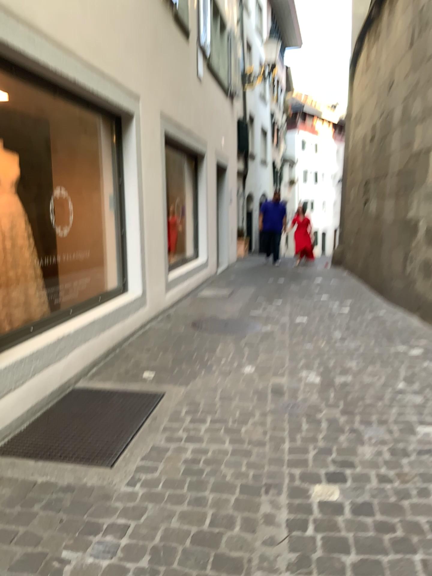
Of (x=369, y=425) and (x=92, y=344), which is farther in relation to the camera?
(x=92, y=344)

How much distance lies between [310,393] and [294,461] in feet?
2.89

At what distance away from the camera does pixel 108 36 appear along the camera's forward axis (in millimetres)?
3857

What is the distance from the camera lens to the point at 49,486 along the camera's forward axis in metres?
2.17

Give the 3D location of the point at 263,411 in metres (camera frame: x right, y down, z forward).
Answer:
(0.29, 0.78, 2.91)

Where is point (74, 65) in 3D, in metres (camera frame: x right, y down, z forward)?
(-0.96, -1.47, 3.29)

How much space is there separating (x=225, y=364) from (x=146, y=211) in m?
1.80

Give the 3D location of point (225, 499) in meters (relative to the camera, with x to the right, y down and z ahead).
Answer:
(0.04, 0.92, 2.04)

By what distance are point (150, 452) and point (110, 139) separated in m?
3.12

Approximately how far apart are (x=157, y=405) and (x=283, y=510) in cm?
126

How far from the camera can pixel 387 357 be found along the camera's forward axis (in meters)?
3.80

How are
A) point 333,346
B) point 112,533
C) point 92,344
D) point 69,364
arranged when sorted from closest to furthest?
point 112,533
point 69,364
point 92,344
point 333,346

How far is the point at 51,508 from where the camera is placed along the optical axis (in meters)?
2.00

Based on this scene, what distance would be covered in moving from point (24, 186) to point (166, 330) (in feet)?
5.98

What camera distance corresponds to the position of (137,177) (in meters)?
4.59

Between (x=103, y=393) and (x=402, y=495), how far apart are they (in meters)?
1.94

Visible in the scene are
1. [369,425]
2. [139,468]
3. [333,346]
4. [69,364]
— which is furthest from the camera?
[333,346]

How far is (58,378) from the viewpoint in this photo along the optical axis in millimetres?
3123

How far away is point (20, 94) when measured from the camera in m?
3.09

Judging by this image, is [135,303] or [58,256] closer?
[58,256]

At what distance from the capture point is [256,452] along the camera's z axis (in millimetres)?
2436

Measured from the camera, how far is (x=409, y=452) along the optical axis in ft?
7.70

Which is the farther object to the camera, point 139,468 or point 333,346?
point 333,346
